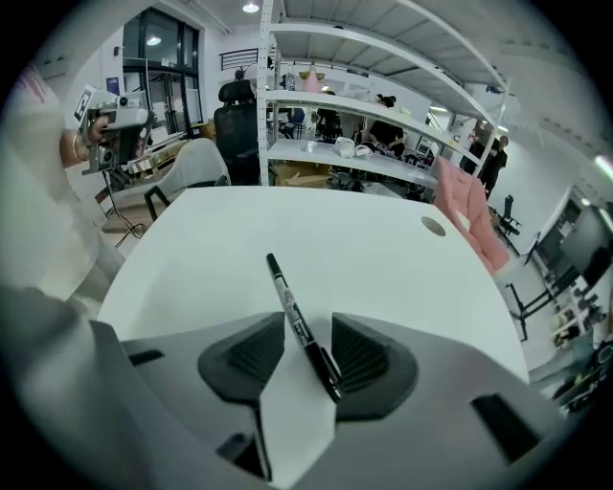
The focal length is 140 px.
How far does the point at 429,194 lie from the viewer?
146.1cm

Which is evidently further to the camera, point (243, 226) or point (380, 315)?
point (243, 226)

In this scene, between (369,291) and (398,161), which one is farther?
(398,161)

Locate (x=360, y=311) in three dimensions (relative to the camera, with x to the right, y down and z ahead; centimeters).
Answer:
(5.0, 6.7, 12.4)

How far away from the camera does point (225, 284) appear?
133mm

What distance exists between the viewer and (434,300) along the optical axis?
0.445ft

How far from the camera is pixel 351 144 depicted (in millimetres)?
852

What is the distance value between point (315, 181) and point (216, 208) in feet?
2.981

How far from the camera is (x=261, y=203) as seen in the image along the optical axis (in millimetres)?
237

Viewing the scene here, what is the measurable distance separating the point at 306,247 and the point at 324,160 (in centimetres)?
90.4

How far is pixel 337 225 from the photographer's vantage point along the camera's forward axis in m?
0.211

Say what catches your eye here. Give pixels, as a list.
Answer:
- slim black marker [292, 311]

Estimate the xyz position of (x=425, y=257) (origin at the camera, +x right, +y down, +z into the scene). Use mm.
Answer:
(177, 25, 179)

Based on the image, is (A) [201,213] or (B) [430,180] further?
(B) [430,180]

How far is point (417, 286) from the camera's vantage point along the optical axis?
147 mm

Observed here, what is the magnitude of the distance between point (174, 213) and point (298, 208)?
0.231m

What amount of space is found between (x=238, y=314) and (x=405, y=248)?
0.231m

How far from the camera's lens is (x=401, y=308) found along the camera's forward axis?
12.6 cm
